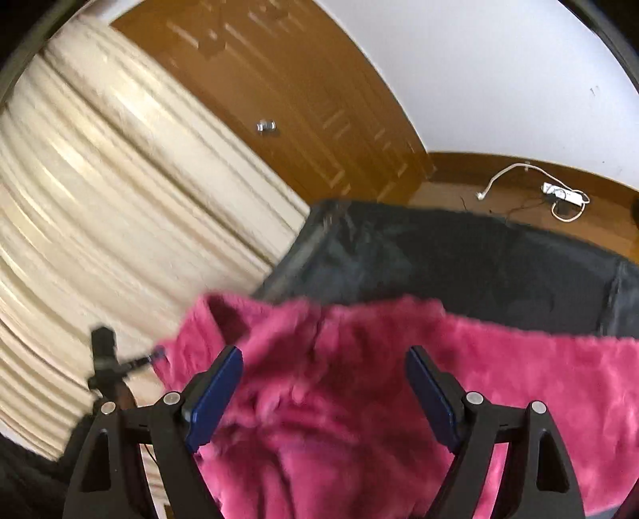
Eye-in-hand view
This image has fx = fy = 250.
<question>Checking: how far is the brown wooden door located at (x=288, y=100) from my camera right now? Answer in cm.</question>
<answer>~88.0 centimetres</answer>
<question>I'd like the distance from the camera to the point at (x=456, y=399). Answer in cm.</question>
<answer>~7.2 centimetres</answer>
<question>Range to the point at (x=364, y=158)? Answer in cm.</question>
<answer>~120.8 centimetres</answer>
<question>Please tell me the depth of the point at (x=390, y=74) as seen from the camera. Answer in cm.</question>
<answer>~95.9 centimetres</answer>
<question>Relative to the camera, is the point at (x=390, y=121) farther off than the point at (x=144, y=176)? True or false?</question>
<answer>True</answer>
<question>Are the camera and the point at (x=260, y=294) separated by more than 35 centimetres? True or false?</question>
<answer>True</answer>
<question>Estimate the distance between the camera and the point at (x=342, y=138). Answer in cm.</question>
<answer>~109.5 centimetres</answer>
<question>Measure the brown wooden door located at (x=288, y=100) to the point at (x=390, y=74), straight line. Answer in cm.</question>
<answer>~60.4 centimetres</answer>
